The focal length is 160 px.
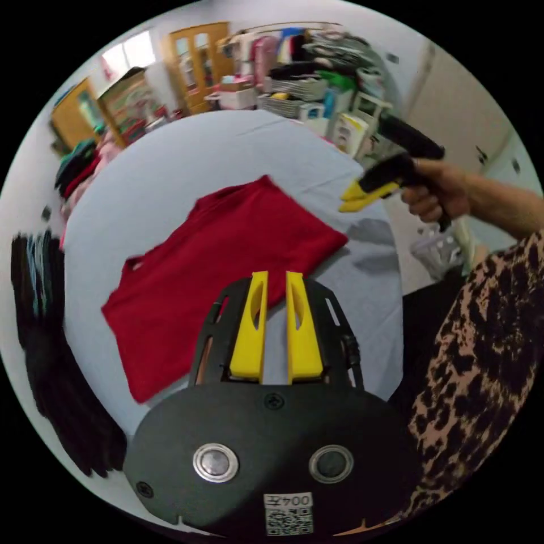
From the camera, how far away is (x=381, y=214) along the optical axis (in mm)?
285

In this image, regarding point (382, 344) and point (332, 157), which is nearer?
point (382, 344)

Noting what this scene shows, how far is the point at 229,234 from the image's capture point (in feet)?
0.845

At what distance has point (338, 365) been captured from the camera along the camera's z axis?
0.062 meters

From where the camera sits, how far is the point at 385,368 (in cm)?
20.4

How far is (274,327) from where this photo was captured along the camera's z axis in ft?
0.733

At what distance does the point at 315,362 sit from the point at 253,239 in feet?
0.738

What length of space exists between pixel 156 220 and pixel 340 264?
0.378 metres

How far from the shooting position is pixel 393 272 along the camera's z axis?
0.249 metres

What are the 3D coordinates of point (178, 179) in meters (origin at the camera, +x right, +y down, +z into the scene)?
(-0.233, -0.238, 0.306)

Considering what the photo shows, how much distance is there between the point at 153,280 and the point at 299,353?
27.8 cm

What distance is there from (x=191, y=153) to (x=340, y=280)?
50.0 cm

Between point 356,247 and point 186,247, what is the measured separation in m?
0.294

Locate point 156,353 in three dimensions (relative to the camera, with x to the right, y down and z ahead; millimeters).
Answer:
(-189, 122, 200)

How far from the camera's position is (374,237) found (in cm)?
26.6

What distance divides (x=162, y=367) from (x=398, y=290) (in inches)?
16.81

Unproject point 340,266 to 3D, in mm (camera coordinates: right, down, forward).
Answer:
(109, -19, 247)

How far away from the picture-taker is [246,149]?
327 millimetres

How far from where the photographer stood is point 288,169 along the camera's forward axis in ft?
1.000

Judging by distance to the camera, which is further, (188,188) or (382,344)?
(188,188)
